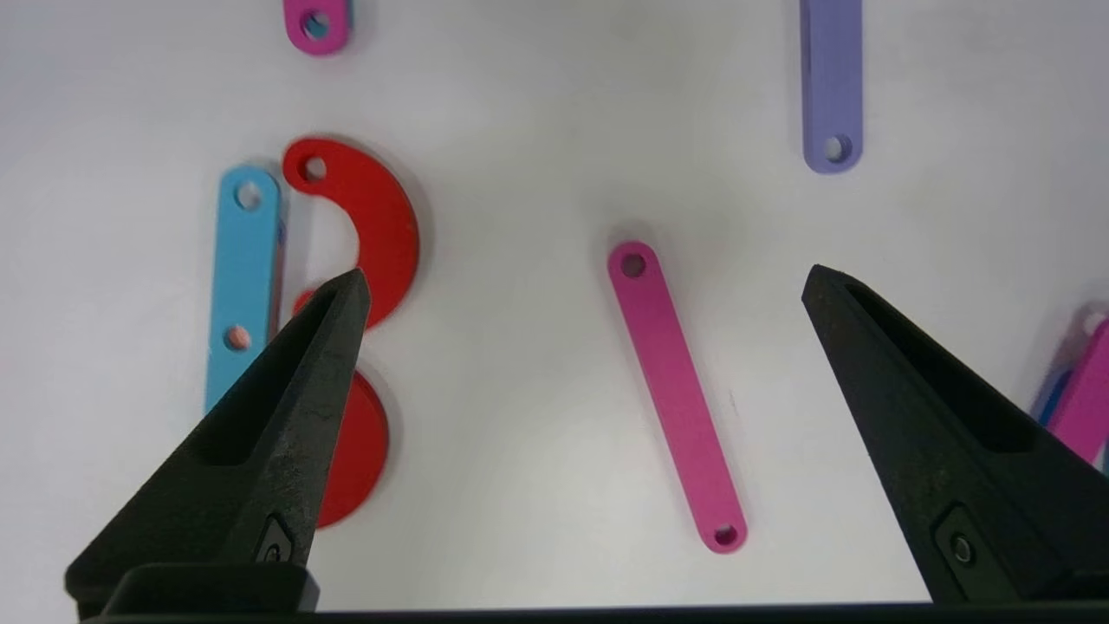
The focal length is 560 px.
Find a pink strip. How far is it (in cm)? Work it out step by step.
Pixel: (674, 394)
Endpoints: (654, 405), (703, 388)
Apparent size = √((703 − 654)² + (405 − 388)²) = 52 px
True size ≈ 1.9 cm
Distance from the camera = focal length × true size ÷ apparent size = 560 × 1.9 ÷ 52 = 20.5 cm
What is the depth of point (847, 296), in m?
0.104
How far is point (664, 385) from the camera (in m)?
0.206
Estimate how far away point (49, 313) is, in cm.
20.7
